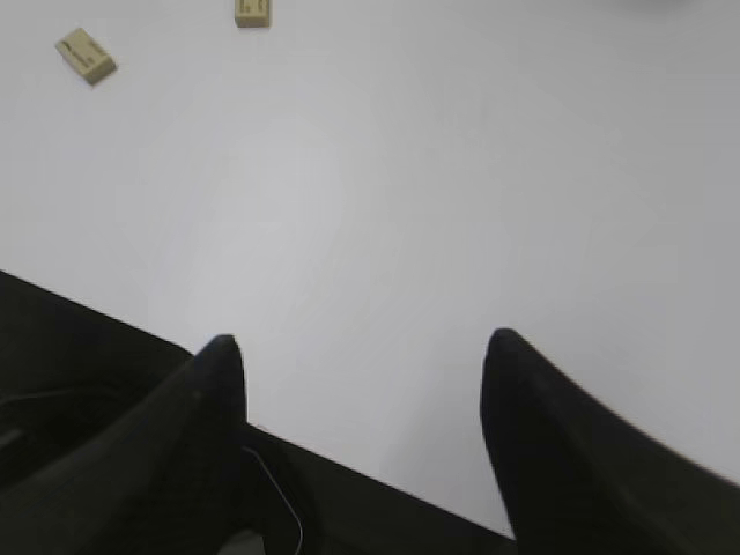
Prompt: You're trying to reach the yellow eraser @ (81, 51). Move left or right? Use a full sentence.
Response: The yellow eraser @ (81, 51) lies to the gripper's left.

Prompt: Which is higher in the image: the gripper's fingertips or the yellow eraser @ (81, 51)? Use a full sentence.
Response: In the image, the yellow eraser @ (81, 51) appears higher than the gripper's fingertips.

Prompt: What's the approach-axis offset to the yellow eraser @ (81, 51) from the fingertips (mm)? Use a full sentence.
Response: Ignoring sideways offset, the yellow eraser @ (81, 51) is ahead of the fingertips along the tool axis by 287 millimetres.

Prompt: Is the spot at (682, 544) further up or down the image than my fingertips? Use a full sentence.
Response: The spot at (682, 544) is further down in the image.

